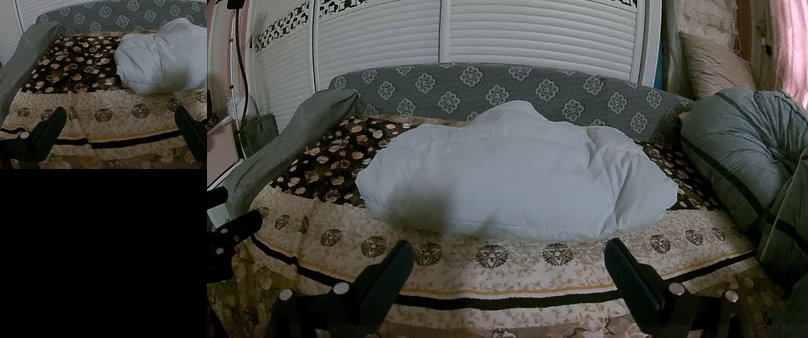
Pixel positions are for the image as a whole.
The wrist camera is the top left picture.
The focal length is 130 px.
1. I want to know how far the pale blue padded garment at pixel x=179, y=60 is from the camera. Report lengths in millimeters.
304
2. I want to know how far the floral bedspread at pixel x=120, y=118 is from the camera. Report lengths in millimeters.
330
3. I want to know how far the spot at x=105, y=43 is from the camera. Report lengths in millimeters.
687
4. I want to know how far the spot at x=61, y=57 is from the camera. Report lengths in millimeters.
617
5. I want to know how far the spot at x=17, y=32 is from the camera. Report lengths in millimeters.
1111
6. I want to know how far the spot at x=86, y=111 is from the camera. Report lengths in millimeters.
363
